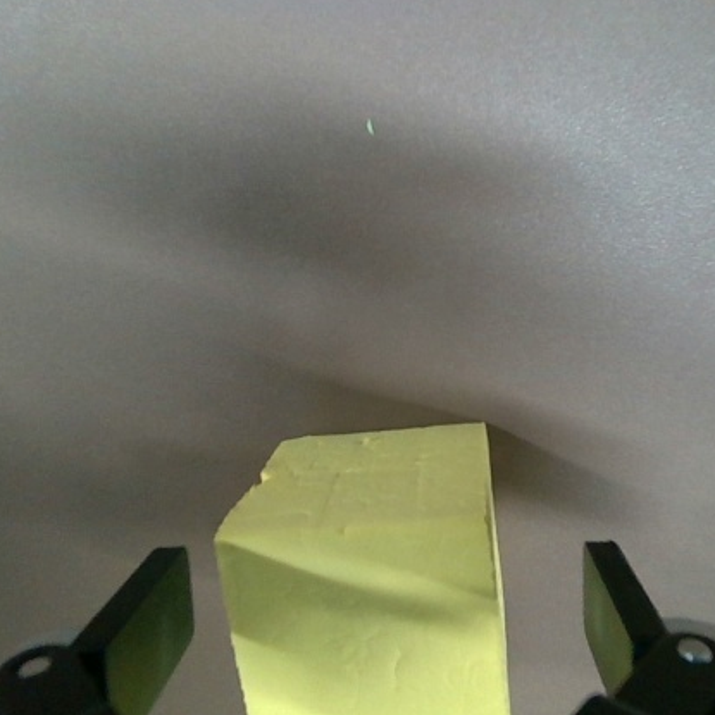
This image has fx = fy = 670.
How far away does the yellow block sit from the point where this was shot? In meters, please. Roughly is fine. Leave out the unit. 0.14
